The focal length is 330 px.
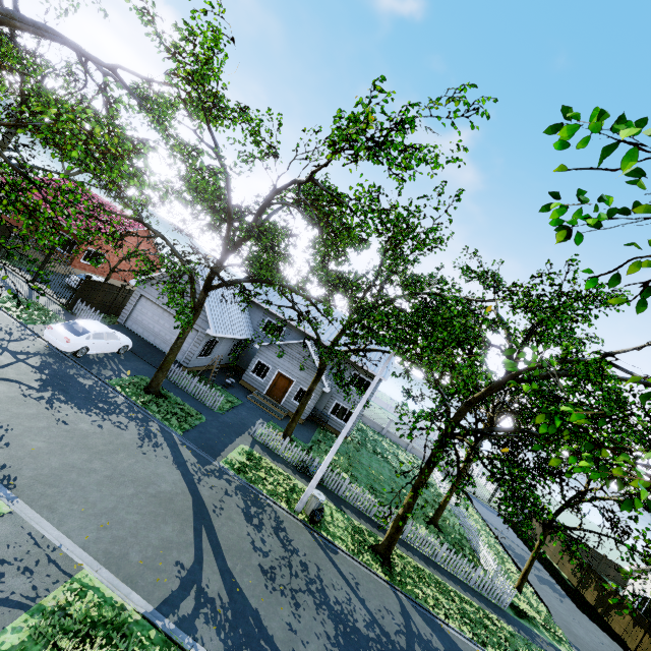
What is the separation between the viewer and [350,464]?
23156 millimetres

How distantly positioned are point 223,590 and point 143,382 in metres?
11.6

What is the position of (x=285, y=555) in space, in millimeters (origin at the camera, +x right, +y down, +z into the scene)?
(-1429, 8195, 11578)

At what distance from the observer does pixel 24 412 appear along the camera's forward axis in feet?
36.0

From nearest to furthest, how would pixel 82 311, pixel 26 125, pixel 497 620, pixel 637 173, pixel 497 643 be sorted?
pixel 637 173, pixel 26 125, pixel 497 643, pixel 497 620, pixel 82 311

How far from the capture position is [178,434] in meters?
15.0

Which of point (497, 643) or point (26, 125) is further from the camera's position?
point (497, 643)

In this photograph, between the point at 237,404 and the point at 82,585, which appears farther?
the point at 237,404

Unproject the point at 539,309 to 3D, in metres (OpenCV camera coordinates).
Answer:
(8.60, -0.63, 13.08)

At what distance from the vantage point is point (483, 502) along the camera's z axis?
36.6 m

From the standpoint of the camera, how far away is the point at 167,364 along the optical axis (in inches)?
659

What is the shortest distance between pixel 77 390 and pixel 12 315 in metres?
6.75

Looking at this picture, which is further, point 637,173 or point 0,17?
point 0,17

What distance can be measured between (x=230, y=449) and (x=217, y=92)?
15.1m

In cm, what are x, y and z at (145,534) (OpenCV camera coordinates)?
(-511, 596, 927)

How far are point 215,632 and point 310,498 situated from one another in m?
7.05

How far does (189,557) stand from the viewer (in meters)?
9.36

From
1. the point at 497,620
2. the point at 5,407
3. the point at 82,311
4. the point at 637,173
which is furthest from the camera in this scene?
the point at 82,311

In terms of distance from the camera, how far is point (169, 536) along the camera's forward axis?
31.6ft

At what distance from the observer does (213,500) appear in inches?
477

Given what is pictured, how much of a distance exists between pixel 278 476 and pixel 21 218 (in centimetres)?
1408

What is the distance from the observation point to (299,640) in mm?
8906

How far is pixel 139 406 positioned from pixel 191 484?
17.1 ft
